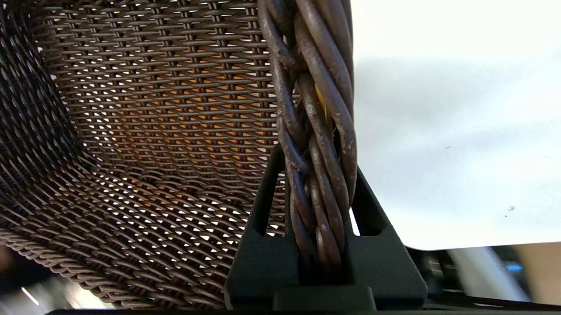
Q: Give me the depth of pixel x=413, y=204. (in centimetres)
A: 29.9 cm
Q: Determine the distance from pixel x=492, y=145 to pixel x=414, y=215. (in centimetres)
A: 10.1 cm
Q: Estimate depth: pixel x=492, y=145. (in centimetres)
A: 25.5 cm
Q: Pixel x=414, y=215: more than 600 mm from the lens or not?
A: No
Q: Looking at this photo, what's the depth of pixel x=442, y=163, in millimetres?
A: 280 mm
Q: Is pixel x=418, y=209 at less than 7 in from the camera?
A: No
